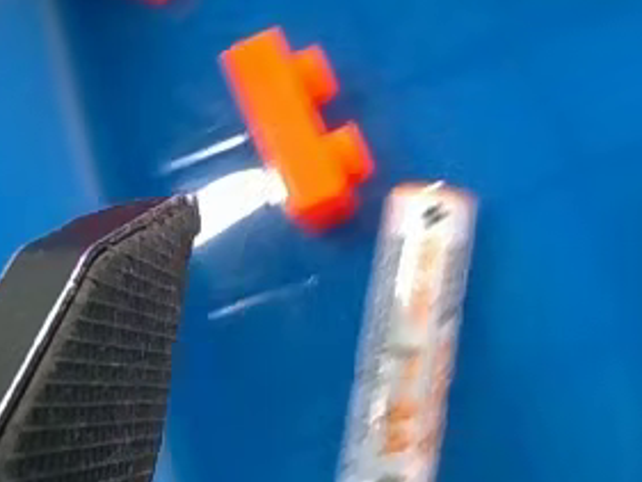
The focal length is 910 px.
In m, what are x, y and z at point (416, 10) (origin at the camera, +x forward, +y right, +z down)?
(0.152, 0.017, -0.040)

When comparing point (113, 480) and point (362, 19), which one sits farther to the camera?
point (362, 19)

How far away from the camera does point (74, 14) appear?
16.8cm

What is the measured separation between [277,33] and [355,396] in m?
0.06

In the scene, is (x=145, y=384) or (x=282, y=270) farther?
(x=282, y=270)

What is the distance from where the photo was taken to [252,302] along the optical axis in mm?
150

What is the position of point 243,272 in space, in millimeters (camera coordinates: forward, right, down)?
(151, -13, 5)

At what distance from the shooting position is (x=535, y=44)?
146 millimetres

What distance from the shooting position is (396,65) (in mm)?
151

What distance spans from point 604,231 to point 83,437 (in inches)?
3.56

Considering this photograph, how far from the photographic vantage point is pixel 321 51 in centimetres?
15.5

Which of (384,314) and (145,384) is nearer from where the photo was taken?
(145,384)

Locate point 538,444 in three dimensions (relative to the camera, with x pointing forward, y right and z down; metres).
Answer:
(0.134, 0.032, 0.030)

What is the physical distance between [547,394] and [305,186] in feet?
0.16

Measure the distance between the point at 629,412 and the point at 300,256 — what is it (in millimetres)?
56

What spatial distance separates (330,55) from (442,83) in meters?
0.02

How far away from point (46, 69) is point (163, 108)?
22mm

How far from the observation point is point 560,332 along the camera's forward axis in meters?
0.14

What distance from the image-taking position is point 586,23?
14.5cm

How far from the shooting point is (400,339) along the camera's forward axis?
0.13 metres

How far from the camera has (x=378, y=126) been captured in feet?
0.49
